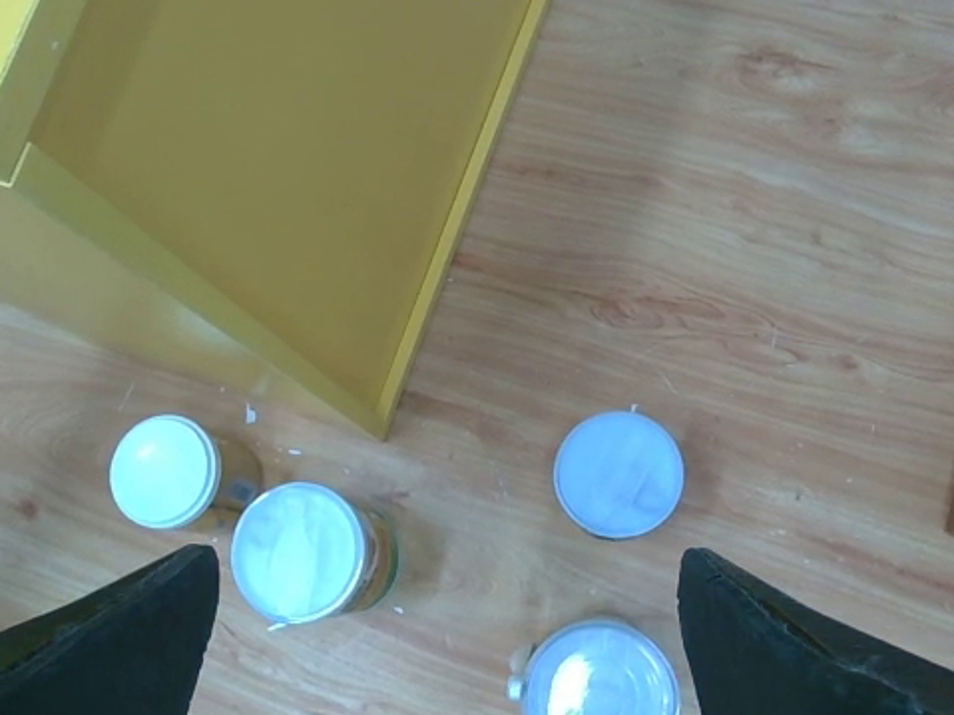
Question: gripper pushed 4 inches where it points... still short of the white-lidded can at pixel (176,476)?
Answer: Yes.

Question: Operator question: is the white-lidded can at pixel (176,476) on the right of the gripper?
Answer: No.

